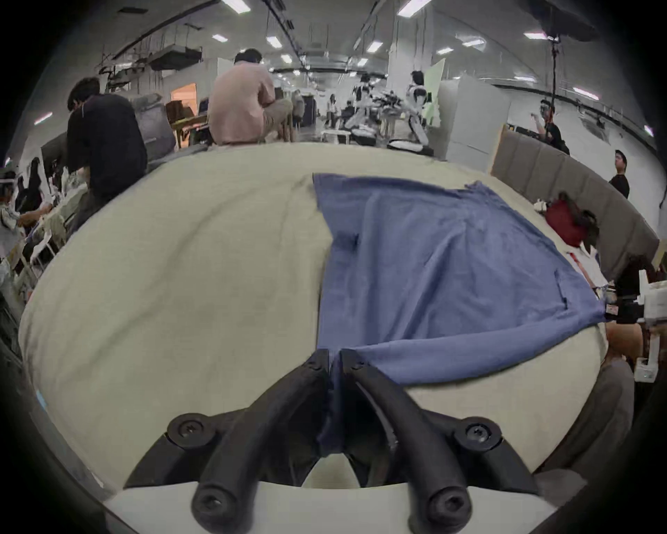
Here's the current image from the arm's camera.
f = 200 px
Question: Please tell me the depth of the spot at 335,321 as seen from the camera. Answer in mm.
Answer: 161mm

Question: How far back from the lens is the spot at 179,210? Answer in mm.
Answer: 293mm

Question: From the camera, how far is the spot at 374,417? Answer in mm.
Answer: 63mm

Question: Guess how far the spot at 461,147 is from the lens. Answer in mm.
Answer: 2320mm

